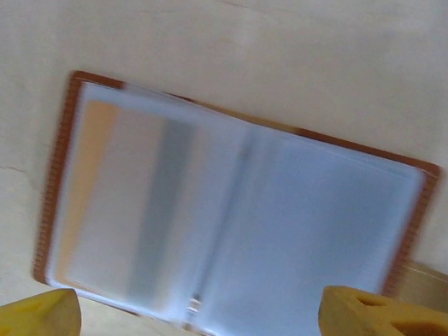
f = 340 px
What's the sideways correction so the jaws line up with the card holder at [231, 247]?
0.6 in to the right

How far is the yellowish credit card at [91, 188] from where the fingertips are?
3.3 in

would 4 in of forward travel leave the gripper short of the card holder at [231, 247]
nope

